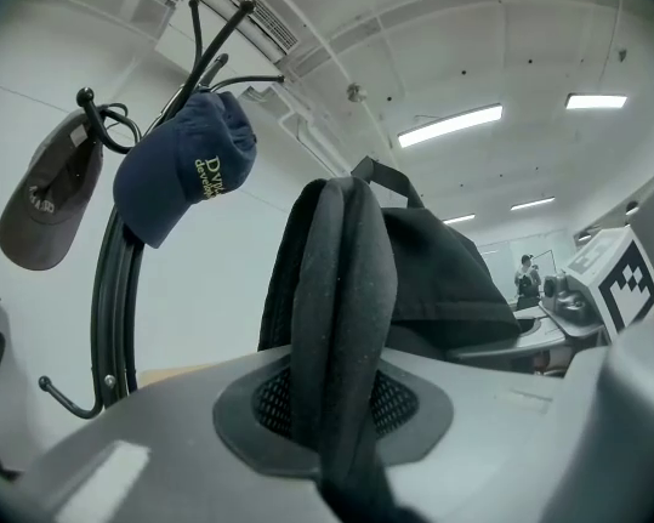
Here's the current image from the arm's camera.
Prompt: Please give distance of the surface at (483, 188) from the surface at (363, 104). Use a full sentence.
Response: The Euclidean distance from the surface at (483, 188) to the surface at (363, 104) measures 3.58 m.

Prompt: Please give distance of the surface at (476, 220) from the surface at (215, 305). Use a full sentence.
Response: The Euclidean distance from the surface at (476, 220) to the surface at (215, 305) measures 5.97 m.

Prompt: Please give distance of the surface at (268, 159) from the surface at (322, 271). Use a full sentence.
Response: The Euclidean distance from the surface at (268, 159) to the surface at (322, 271) measures 2.09 m.

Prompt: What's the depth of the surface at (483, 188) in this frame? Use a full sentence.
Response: Relative to the camera, the surface at (483, 188) sits at a depth of 3.15 m.

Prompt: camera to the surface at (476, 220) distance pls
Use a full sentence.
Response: The camera is separated from the surface at (476, 220) by 4.20 m.

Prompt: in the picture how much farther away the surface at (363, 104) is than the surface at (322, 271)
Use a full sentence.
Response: The extra depth of the surface at (363, 104) over the surface at (322, 271) is 1.31 m.

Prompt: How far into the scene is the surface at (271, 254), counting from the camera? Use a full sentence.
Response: Along the camera's viewing axis, the surface at (271, 254) is 1.66 m out.

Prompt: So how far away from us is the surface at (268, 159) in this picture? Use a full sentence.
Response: In this image, the depth of the surface at (268, 159) is roughly 1.75 m.

